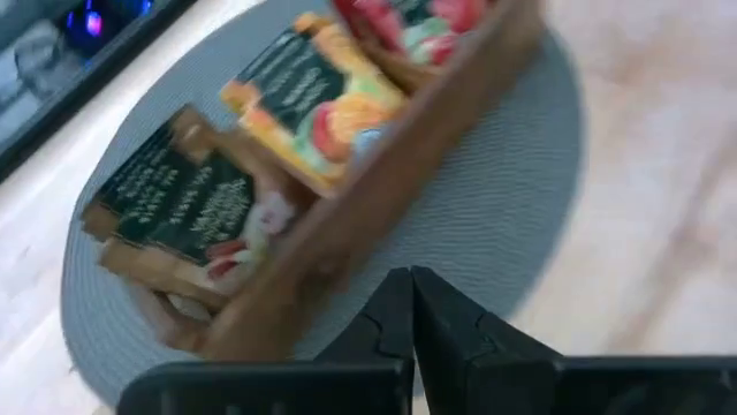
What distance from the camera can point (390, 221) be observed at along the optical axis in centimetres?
19.8

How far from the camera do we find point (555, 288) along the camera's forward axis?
15.6cm

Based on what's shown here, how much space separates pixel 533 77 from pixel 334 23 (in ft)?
0.376

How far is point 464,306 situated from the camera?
77 millimetres

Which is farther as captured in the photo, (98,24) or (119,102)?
(98,24)

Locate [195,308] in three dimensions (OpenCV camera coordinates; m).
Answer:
(-0.073, 0.040, 0.154)

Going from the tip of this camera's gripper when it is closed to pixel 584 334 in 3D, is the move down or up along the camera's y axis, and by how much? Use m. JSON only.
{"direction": "down", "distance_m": 0.029}

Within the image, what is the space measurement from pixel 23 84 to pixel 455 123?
982mm

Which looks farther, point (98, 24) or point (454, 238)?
point (98, 24)

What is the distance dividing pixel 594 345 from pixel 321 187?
0.130 meters

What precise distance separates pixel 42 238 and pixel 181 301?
10.22 inches

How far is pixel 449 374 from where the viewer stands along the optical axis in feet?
0.226

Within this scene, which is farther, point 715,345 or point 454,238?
point 454,238

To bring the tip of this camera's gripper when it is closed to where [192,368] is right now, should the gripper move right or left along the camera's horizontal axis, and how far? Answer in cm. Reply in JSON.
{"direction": "left", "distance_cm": 2.7}

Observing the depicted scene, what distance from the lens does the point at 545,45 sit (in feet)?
0.716

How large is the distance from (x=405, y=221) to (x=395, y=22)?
0.327 ft

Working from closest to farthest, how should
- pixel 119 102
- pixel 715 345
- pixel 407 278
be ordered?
pixel 407 278 < pixel 715 345 < pixel 119 102

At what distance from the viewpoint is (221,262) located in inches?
6.23

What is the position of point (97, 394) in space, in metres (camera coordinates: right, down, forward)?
(-0.160, 0.107, 0.215)

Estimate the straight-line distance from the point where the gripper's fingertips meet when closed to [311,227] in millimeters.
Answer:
63

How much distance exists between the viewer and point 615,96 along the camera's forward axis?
18.7 cm

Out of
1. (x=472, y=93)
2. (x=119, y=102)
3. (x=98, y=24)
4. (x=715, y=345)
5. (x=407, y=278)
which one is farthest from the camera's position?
(x=98, y=24)

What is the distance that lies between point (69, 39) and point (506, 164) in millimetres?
929

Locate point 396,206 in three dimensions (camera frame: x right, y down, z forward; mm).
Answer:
(13, -2, 197)

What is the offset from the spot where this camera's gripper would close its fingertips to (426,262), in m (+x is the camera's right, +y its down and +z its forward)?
(0.017, 0.006, 0.072)

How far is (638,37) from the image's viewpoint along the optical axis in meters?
0.199

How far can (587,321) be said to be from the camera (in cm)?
14.7
